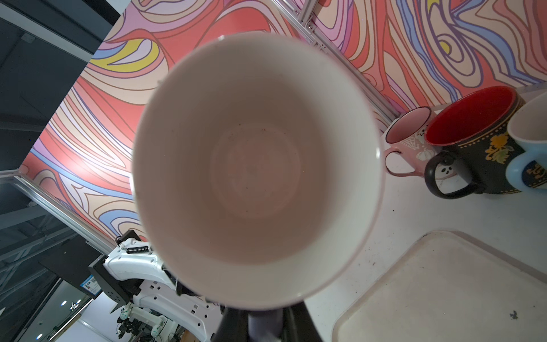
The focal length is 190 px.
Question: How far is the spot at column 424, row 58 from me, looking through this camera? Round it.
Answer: 49 cm

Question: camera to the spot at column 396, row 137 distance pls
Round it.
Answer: 40 cm

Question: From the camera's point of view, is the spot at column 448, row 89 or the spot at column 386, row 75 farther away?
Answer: the spot at column 386, row 75

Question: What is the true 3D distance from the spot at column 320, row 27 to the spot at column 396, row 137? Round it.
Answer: 49 cm

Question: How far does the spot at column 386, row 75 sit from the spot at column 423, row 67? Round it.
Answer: 12 cm

